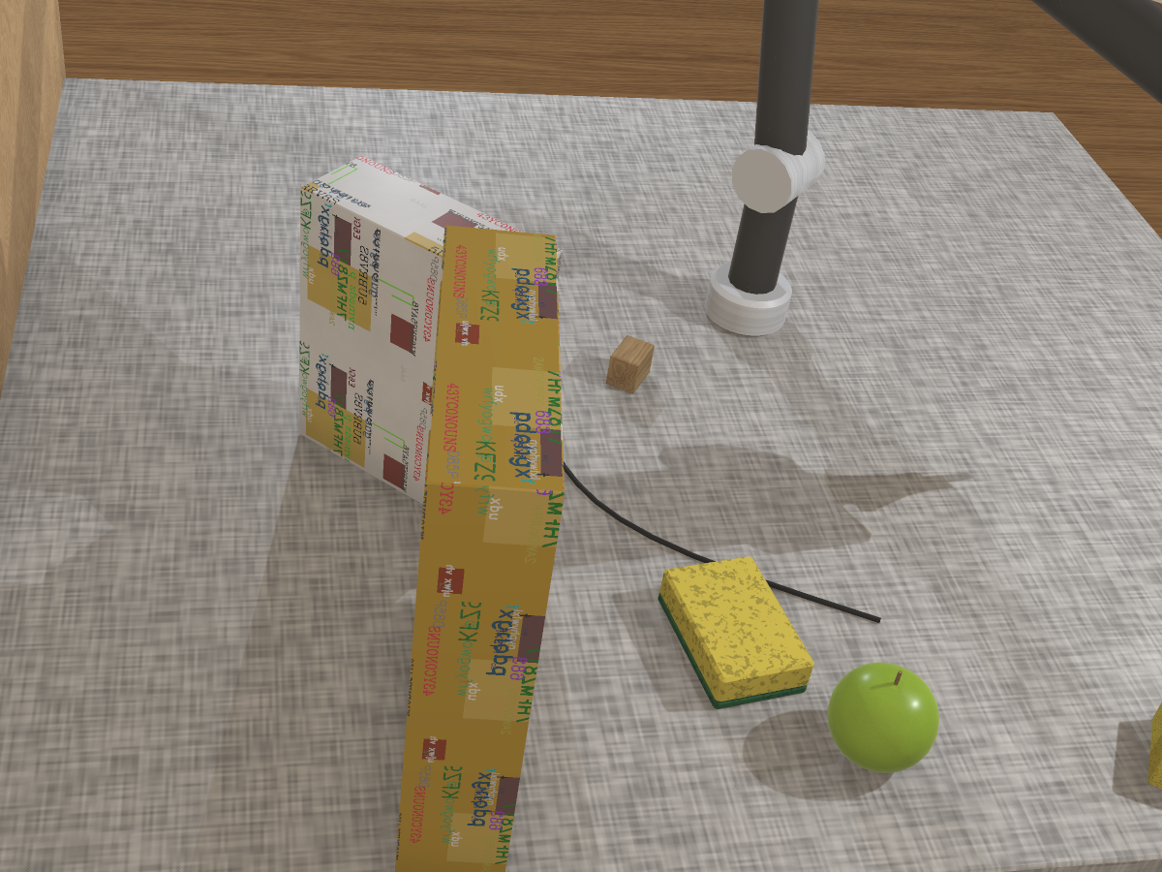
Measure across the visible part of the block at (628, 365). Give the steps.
Real size ≈ 4.1 cm
Edge pixels: (620, 389), (638, 339)
Size in the image = sqrt((638 - 620)^2 + (389 - 339)^2) = 53 px
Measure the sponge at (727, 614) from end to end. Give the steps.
Real size ≈ 9.9 cm
Edge pixels: (702, 564), (770, 698)
Size in the image = sqrt((770 - 702)^2 + (698 - 564)^2) = 150 px
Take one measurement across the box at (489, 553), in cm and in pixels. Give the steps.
Real size ≈ 5.7 cm
Edge pixels: (420, 548), (553, 558)
Size in the image = sqrt((553 - 420)^2 + (558 - 548)^2) = 133 px
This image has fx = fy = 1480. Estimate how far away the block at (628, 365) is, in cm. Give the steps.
Distance from the camera = focal length * real size / size in the image = 1480 * 4.1 / 53 = 114.5 cm
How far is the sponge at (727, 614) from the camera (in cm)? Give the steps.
Distance from the camera = focal length * real size / size in the image = 1480 * 9.9 / 150 = 97.7 cm
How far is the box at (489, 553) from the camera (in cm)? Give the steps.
Distance from the camera = focal length * real size / size in the image = 1480 * 5.7 / 133 = 63.4 cm
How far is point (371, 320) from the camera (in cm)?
94.7
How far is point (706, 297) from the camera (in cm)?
122.9
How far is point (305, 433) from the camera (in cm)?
104.6
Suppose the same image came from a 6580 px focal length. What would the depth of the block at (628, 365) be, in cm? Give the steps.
Distance from the camera = focal length * real size / size in the image = 6580 * 4.1 / 53 = 509.0 cm
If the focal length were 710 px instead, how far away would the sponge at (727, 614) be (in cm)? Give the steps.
Distance from the camera = focal length * real size / size in the image = 710 * 9.9 / 150 = 46.9 cm
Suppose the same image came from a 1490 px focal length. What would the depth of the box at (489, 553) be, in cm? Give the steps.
Distance from the camera = focal length * real size / size in the image = 1490 * 5.7 / 133 = 63.9 cm
